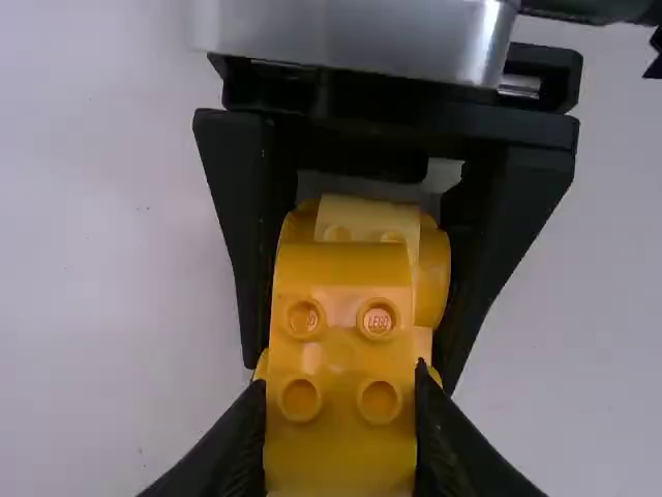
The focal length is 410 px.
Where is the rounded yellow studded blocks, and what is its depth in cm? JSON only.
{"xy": [341, 281], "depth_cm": 9.1}
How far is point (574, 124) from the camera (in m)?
0.10
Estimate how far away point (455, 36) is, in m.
0.06
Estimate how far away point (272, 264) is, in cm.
11.8
